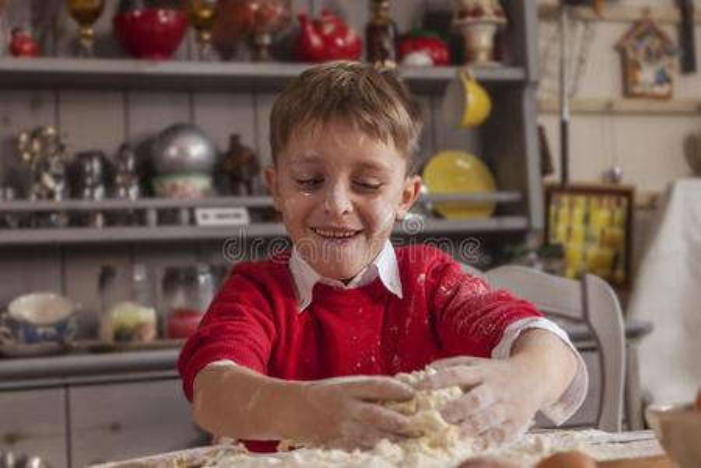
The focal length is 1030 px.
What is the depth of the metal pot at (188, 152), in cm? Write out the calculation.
Edge pixels: (150, 150), (216, 150)
Actual size ~ 16.5 cm
Size in pixels = 216 - 150 = 66 px
Distance = focal length * actual size / size in pixels = 1030 * 16.5 / 66 = 257.5 cm
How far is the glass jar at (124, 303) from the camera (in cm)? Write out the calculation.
Edge pixels: (136, 264), (136, 342)
Actual size ~ 19.1 cm
Size in pixels = 342 - 264 = 78 px
Distance = focal length * actual size / size in pixels = 1030 * 19.1 / 78 = 252.2 cm
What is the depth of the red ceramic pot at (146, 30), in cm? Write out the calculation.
Edge pixels: (114, 29), (186, 29)
Actual size ~ 17.9 cm
Size in pixels = 186 - 114 = 72 px
Distance = focal length * actual size / size in pixels = 1030 * 17.9 / 72 = 256.1 cm
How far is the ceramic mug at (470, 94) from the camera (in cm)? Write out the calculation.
Edge pixels: (464, 68), (464, 128)
Actual size ~ 15.9 cm
Size in pixels = 128 - 68 = 60 px
Distance = focal length * actual size / size in pixels = 1030 * 15.9 / 60 = 272.9 cm
